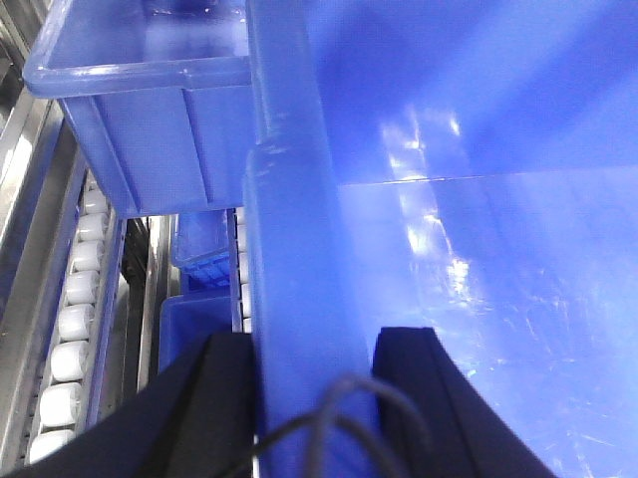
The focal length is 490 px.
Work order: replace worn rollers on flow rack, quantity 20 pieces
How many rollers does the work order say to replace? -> 20 pieces
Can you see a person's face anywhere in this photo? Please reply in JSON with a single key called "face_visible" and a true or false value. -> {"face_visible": false}
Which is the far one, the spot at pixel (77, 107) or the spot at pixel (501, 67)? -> The spot at pixel (77, 107) is deeper.
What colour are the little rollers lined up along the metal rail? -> White
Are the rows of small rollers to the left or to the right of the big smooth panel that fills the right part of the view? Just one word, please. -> Left
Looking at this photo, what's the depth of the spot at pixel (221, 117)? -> Looks like 15.5 inches.
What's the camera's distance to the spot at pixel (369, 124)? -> Estimated at 12.0 inches.
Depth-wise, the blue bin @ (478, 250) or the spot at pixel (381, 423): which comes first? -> The spot at pixel (381, 423), it seems.
